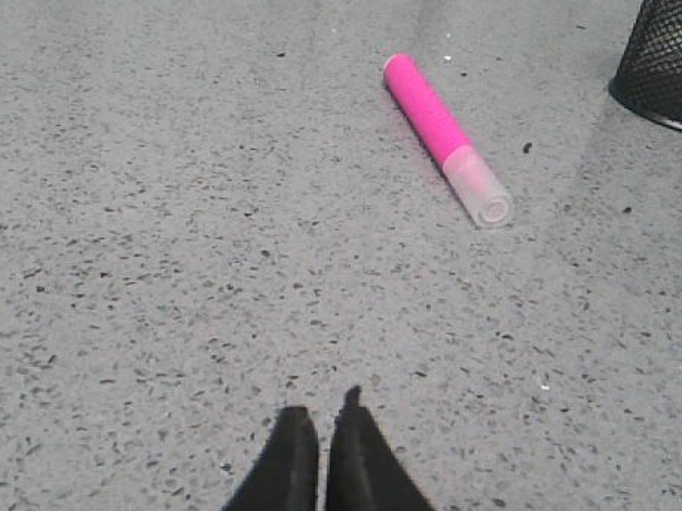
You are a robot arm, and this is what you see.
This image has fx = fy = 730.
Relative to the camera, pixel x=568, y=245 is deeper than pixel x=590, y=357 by 4.9 centimeters.
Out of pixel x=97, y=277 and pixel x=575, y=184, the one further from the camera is pixel x=575, y=184.
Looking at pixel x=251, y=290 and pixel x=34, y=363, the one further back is pixel x=251, y=290.
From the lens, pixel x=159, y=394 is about 17.7 centimeters away.
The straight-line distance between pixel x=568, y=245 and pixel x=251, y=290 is 11.9 centimeters.
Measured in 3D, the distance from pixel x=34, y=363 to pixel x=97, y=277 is 3.6 centimeters.
